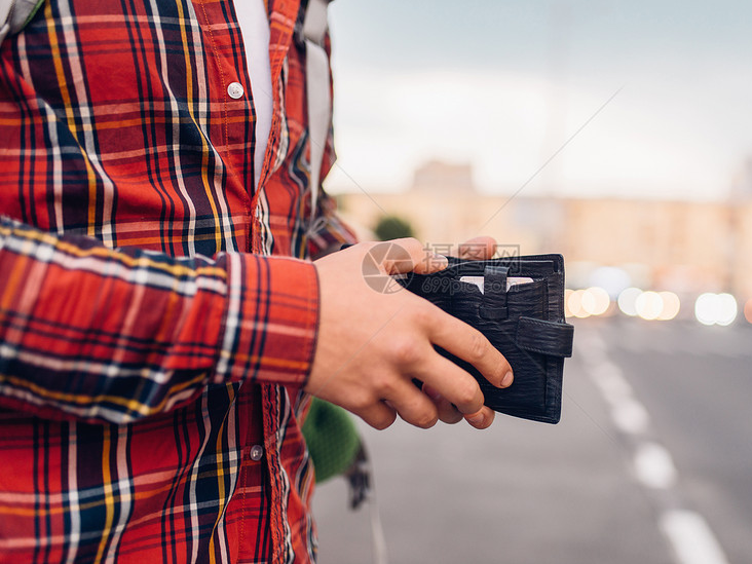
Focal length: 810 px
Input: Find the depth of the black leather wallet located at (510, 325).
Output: Around 561 millimetres
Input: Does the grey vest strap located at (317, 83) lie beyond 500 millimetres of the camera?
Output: Yes
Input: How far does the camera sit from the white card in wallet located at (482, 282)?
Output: Around 570 millimetres
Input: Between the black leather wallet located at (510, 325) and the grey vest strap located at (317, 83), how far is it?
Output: Around 306 millimetres
